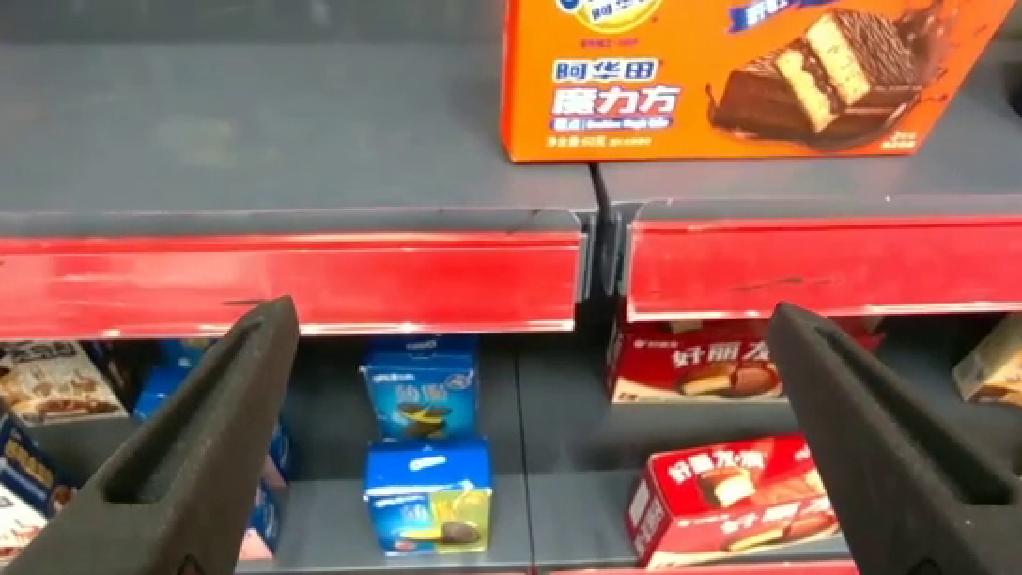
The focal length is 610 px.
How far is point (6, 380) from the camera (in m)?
0.594
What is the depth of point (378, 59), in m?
0.311
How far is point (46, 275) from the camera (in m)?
0.232
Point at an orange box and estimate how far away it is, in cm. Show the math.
Location: (643, 77)
Edges: (504, 80), (962, 80)
Size in the image = 962 - 504 = 458 px
Physical size ≈ 17.8 cm
Distance = focal length · physical size / size in the image = 610 · 17.8 / 458 = 23.7 cm
